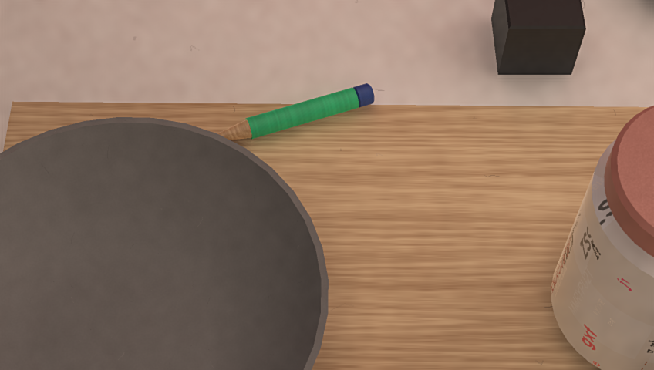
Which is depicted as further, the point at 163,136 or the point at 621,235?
the point at 163,136

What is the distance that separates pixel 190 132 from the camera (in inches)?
20.07

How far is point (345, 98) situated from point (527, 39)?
0.311 feet

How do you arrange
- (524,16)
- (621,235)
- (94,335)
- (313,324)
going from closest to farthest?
(621,235) → (313,324) → (94,335) → (524,16)

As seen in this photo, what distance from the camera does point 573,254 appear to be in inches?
18.25

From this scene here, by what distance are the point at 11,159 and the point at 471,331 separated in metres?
0.220

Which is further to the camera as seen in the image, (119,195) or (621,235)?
(119,195)

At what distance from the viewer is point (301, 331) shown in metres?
0.469

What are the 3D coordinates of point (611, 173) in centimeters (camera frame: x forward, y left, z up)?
(41.7, -10.6, 0.4)

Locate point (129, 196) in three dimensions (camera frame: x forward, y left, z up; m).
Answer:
(0.522, 0.092, -0.005)

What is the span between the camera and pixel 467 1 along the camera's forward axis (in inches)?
23.97

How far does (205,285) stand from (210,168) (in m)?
0.054

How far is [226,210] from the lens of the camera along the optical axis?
1.685 ft

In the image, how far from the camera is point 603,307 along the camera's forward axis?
1.482 ft

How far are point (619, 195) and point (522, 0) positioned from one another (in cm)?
17.6

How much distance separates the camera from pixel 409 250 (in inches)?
20.64

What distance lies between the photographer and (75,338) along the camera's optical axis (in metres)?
0.493
